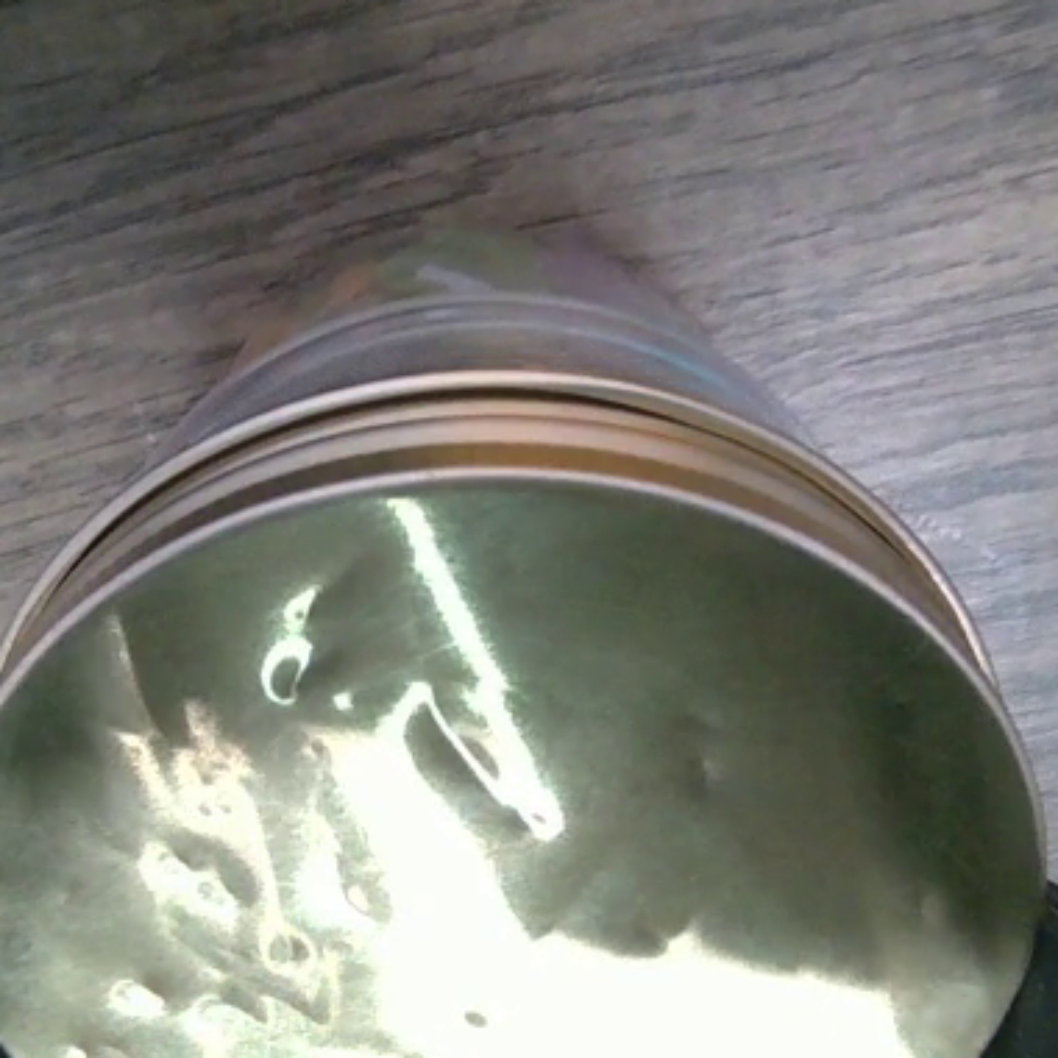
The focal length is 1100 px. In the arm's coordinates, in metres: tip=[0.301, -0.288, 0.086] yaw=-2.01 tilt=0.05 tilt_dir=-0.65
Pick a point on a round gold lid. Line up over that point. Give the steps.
Round gold lid: pixel (513, 842)
Spot straight below the gripper: (497, 944)
Gap right in the image ≈ 0.001 m
Gap up in the image ≈ 0.021 m
Image right, in the arm's axes = (cos(yaw), sin(yaw)) = (cos(-2.01), sin(-2.01)) = (-0.425, -0.905)
Image up, in the arm's axes = (-sin(yaw), cos(yaw)) = (0.905, -0.425)
Move = gap right · image right + gap up · image up = 0.001 · (-0.425, -0.905) + 0.021 · (0.905, -0.425) = (0.019, -0.010) m
Target = tip + move = (0.301, -0.288) + (0.019, -0.010) = (0.320, -0.298) m
Distance to move = √(0.019² + (-0.010)²) = 0.021 m
Lined up to begin with (within 0.02 m)? 0.021 ≥ 0.02, so no
